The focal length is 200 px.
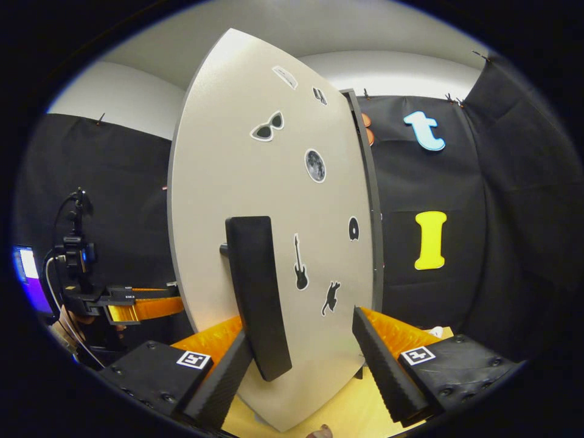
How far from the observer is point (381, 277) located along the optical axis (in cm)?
35.2

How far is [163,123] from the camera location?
4.254 ft

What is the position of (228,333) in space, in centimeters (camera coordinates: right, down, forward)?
(-4.4, 8.7, 10.6)

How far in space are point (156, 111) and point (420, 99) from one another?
84.09 inches

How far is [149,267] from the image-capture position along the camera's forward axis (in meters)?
0.899

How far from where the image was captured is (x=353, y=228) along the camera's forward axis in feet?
0.966

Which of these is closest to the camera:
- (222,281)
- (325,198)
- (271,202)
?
(222,281)

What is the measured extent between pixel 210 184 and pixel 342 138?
264 millimetres

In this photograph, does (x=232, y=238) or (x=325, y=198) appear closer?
(x=232, y=238)

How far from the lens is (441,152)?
684mm

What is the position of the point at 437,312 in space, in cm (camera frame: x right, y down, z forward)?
(73.4, 53.8, 68.3)

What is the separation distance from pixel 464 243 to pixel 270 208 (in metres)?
0.959

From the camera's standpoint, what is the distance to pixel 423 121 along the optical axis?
0.713m

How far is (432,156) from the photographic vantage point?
0.700 metres

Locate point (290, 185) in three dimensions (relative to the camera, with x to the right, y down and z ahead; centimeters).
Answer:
(-0.2, -3.8, 19.5)

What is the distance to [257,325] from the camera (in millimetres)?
112

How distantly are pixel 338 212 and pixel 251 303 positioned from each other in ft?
0.625

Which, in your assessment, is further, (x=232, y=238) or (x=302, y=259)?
(x=302, y=259)

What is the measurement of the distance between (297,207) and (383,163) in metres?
0.752

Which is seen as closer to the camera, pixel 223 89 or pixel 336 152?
pixel 223 89

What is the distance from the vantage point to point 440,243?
2.271 feet

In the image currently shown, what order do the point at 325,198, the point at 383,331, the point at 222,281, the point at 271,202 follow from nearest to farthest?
1. the point at 383,331
2. the point at 222,281
3. the point at 271,202
4. the point at 325,198

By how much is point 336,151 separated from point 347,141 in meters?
0.067
